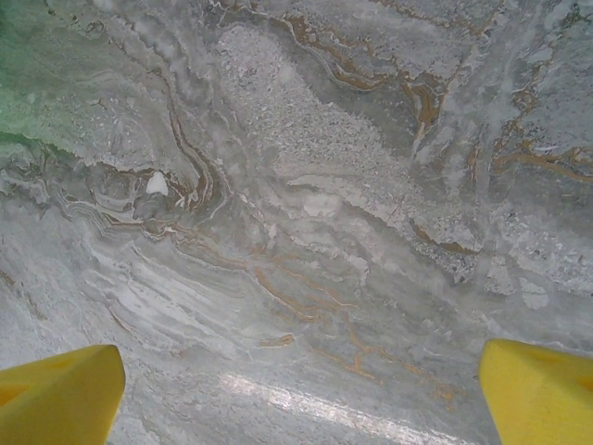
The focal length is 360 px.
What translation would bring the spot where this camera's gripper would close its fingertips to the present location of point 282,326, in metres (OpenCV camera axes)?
(-0.011, 0.031, 0.140)

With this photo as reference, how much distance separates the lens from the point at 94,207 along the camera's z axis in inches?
11.81

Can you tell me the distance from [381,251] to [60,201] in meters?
0.279

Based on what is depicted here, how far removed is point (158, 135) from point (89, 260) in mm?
120

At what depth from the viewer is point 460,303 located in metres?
0.197

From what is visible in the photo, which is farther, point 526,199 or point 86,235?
point 86,235

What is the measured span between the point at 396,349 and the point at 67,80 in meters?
0.352

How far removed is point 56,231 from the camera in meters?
0.315

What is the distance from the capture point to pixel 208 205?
0.850ft

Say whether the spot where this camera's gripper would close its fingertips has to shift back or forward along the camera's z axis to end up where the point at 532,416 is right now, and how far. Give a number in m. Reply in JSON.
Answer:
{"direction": "back", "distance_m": 0.018}

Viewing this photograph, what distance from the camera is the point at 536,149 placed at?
0.188 metres

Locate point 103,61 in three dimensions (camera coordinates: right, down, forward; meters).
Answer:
(-0.167, -0.138, 0.307)

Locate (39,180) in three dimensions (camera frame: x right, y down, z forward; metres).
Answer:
(-0.236, -0.039, 0.328)

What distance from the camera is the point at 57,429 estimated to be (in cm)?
7.1

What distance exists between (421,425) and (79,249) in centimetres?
28.9

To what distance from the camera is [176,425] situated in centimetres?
25.8

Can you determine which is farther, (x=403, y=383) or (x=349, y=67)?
(x=349, y=67)

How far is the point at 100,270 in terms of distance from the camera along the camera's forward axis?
29.3cm

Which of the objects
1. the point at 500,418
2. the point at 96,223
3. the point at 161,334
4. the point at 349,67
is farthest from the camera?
the point at 96,223

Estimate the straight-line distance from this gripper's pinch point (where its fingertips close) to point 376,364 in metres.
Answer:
0.134

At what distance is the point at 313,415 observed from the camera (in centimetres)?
22.2

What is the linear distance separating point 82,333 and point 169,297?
0.313 feet

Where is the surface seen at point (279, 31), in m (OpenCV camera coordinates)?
(-0.013, -0.131, 0.247)

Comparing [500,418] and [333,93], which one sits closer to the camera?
[500,418]

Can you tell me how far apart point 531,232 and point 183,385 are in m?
0.242

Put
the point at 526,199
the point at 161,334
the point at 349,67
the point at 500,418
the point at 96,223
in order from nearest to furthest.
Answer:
the point at 500,418, the point at 526,199, the point at 349,67, the point at 161,334, the point at 96,223

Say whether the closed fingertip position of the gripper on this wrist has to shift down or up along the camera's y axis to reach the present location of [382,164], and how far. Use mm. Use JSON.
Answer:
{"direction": "up", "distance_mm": 70}
